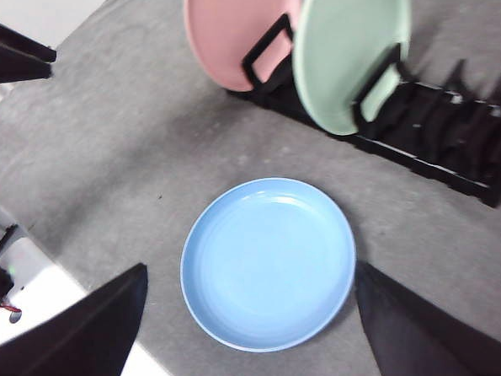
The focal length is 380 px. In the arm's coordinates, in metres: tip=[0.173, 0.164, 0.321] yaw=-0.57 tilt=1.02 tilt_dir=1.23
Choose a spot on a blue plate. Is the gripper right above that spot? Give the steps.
Blue plate: pixel (269, 256)
Where the gripper would land: below the image
Offset right in the image ≈ -0.074 m
Offset up in the image ≈ 0.134 m
Image right, in the arm's axes = (cos(yaw), sin(yaw)) = (cos(-0.57), sin(-0.57)) = (0.842, -0.540)
Image up, in the arm's axes = (-sin(yaw), cos(yaw)) = (0.540, 0.842)
Move = offset right × image right + offset up × image up = -0.074 × (0.842, -0.540) + 0.134 × (0.540, 0.842) = (0.010, 0.153) m
Target = tip + move = (0.173, 0.164) + (0.010, 0.153) = (0.183, 0.317) m
Length of the move = √(0.010² + 0.153²) = 0.153 m
Lined up (within 0.02 m)? 0.153 ≥ 0.02, so no
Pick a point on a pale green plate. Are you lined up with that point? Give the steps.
Pale green plate: pixel (351, 22)
Where the gripper would land: below the image
Offset right in the image ≈ 0.061 m
Offset up in the image ≈ 0.347 m
Image right, in the arm's axes = (cos(yaw), sin(yaw)) = (cos(-0.57), sin(-0.57)) = (0.842, -0.540)
Image up, in the arm's axes = (-sin(yaw), cos(yaw)) = (0.540, 0.842)
Move = offset right × image right + offset up × image up = 0.061 × (0.842, -0.540) + 0.347 × (0.540, 0.842) = (0.239, 0.259) m
Target = tip + move = (0.173, 0.164) + (0.239, 0.259) = (0.412, 0.423) m
Length of the move = √(0.239² + 0.259²) = 0.352 m
Lined up (within 0.02 m)? 0.352 ≥ 0.02, so no
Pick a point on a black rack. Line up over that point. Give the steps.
Black rack: pixel (450, 136)
Where the gripper would land: below the image
Offset right in the image ≈ 0.146 m
Offset up in the image ≈ 0.247 m
Image right, in the arm's axes = (cos(yaw), sin(yaw)) = (cos(-0.57), sin(-0.57)) = (0.842, -0.540)
Image up, in the arm's axes = (-sin(yaw), cos(yaw)) = (0.540, 0.842)
Move = offset right × image right + offset up × image up = 0.146 × (0.842, -0.540) + 0.247 × (0.540, 0.842) = (0.256, 0.129) m
Target = tip + move = (0.173, 0.164) + (0.256, 0.129) = (0.429, 0.293) m
Length of the move = √(0.256² + 0.129²) = 0.287 m
Already lined up (within 0.02 m)? 0.287 ≥ 0.02, so no
